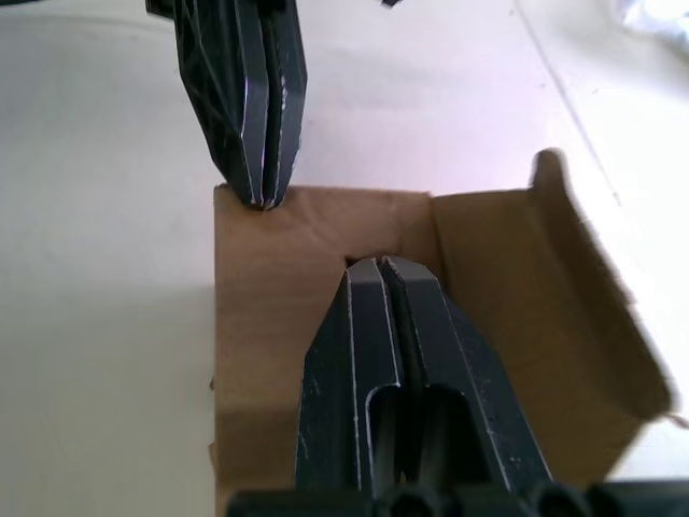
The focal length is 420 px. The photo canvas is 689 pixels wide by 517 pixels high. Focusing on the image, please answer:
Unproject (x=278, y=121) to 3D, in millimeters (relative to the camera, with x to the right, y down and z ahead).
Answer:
(-18, -37, 112)

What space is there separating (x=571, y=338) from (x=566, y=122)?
0.24 meters

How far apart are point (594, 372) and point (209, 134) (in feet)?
0.35

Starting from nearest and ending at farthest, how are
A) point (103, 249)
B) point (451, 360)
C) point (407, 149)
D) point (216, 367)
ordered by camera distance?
point (451, 360) < point (216, 367) < point (103, 249) < point (407, 149)

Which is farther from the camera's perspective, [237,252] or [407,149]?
[407,149]

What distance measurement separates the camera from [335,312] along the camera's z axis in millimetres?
74

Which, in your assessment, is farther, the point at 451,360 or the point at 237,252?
the point at 237,252

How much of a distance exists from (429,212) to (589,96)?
0.798 ft

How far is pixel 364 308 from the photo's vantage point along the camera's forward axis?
0.231 ft

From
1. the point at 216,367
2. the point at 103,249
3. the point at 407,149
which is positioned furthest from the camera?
the point at 407,149

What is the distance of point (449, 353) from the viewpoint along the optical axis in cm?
6.2

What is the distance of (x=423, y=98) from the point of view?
244mm

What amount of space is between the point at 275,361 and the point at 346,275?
26 mm

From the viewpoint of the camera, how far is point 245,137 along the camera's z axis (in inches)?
4.11

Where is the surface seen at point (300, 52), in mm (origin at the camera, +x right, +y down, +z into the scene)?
(-13, -60, 121)

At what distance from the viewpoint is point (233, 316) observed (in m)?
0.10

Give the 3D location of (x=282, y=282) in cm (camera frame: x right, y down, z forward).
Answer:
(-1.6, 0.6, 10.9)

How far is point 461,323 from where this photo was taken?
0.221 ft

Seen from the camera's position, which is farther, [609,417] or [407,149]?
[407,149]

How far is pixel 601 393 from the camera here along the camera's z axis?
7.4 cm

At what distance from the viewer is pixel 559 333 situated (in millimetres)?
86
